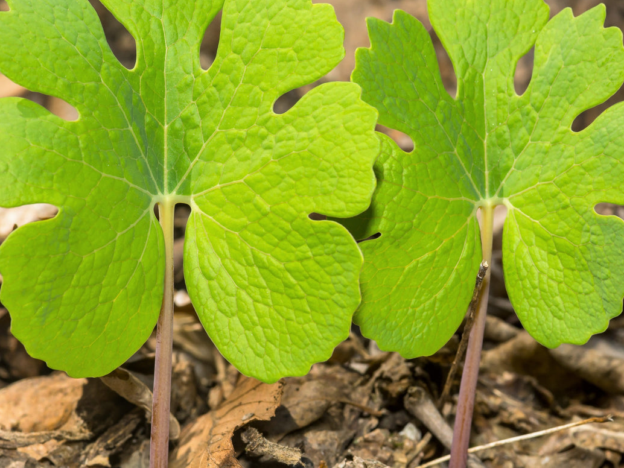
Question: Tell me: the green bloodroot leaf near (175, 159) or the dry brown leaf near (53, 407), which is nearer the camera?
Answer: The green bloodroot leaf

